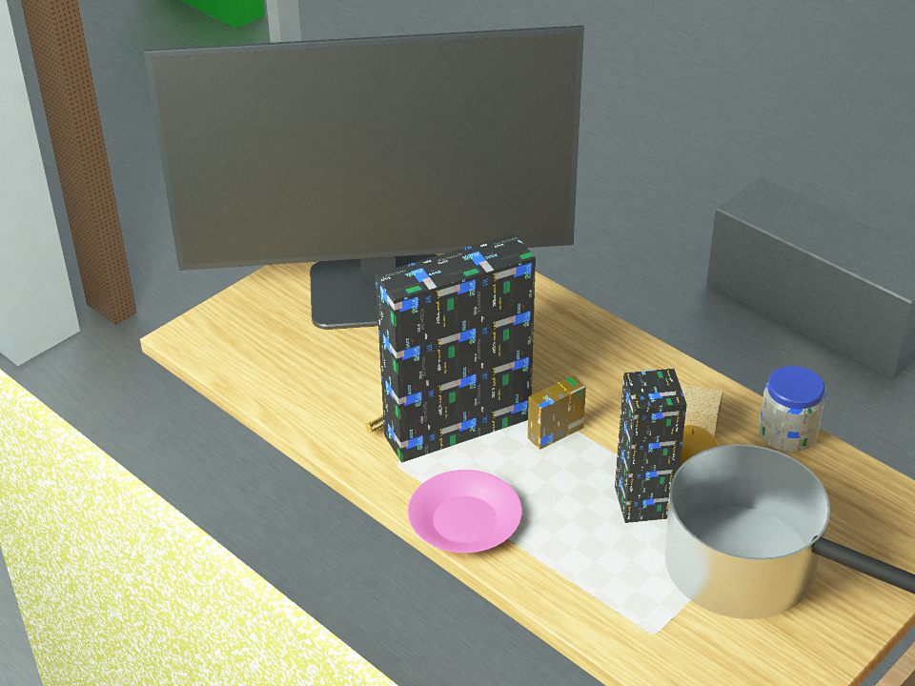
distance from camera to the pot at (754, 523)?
approx. 6.6 feet
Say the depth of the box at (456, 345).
approx. 6.7 feet
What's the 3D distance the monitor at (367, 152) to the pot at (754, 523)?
approx. 2.5 feet
